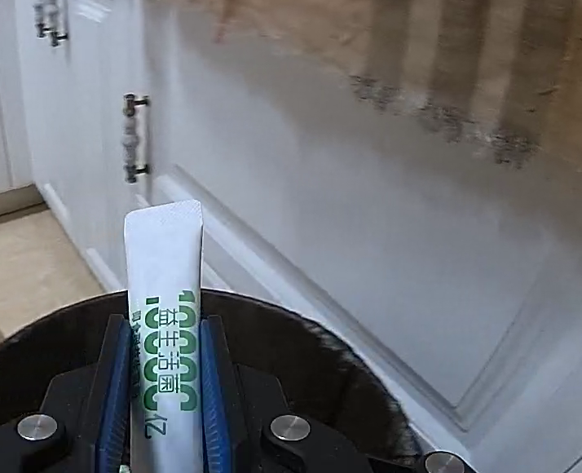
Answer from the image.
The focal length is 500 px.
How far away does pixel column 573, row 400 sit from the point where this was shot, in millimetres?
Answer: about 271 mm
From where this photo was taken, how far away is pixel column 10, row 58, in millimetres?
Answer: about 937 mm
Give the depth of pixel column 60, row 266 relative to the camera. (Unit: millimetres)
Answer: about 1078 mm
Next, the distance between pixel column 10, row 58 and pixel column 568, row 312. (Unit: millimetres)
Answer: about 1121 mm
